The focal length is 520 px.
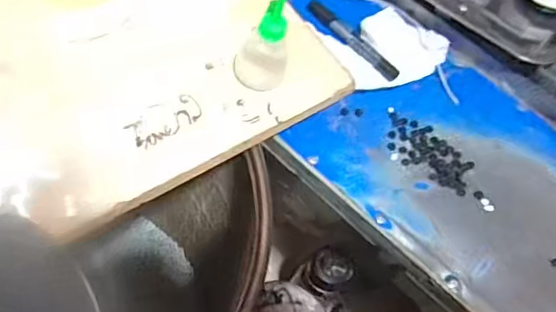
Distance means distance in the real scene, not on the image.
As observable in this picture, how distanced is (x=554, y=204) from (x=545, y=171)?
3.7 centimetres

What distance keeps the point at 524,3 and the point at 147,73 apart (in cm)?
44.7

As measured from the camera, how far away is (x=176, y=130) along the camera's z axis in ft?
1.544

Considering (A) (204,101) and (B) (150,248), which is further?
(B) (150,248)

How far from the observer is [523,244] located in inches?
21.40

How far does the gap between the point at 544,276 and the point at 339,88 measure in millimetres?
258

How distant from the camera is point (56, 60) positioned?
487 millimetres

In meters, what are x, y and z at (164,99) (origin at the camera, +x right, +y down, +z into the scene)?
(-0.111, -0.055, 0.506)

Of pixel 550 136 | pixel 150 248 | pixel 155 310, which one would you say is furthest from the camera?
pixel 150 248

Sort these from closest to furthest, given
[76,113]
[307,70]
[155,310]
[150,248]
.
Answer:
[76,113] < [307,70] < [155,310] < [150,248]

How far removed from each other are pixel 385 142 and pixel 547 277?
194 mm

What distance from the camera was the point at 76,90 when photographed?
19.13 inches

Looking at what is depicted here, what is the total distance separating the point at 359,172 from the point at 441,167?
0.296 feet

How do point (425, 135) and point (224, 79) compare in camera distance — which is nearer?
point (224, 79)

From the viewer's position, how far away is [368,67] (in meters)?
0.623

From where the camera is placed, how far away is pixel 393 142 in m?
0.580

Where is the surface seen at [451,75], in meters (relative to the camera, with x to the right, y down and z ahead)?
(0.187, -0.087, 0.641)

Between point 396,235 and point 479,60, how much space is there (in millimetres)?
251

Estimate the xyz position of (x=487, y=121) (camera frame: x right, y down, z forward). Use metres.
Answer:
(0.222, -0.034, 0.625)

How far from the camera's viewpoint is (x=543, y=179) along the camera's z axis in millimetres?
594

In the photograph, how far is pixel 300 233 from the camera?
3.840 feet

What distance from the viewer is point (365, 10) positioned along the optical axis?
66.8 centimetres

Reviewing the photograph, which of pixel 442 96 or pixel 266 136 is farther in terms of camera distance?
pixel 442 96
